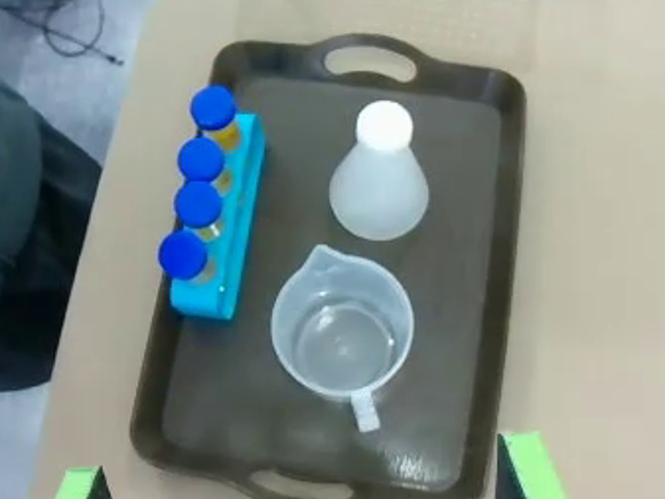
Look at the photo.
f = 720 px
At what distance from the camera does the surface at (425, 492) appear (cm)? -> 55.2
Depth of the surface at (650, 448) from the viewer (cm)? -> 56.0
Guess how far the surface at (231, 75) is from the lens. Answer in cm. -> 65.5
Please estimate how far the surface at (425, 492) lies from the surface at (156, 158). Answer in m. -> 0.379
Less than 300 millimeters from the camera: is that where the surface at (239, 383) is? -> no
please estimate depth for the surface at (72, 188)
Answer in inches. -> 31.1
